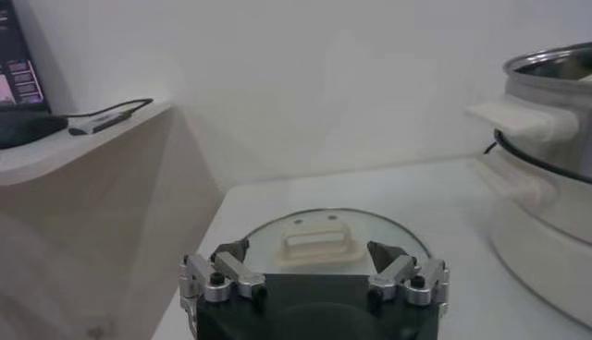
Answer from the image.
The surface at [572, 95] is 21.0 cm above the tabletop.
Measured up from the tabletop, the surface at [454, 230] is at 0.0 cm.
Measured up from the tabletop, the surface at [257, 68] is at 22.8 cm.
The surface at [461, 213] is 0.0 cm above the tabletop.
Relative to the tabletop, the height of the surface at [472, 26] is 24.1 cm.
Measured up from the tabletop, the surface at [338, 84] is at 17.7 cm.
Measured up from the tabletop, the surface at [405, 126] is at 7.9 cm.
